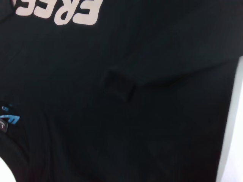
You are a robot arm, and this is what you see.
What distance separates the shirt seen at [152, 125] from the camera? roughly 22.2 centimeters
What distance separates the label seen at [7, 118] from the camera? roughly 30.6 centimeters
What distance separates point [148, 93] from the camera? roughly 23.1 centimeters
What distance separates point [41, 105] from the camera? roughly 28.6 centimeters
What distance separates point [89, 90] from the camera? roughly 26.2 centimeters
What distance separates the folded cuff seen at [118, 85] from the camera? roughly 24.7 centimeters
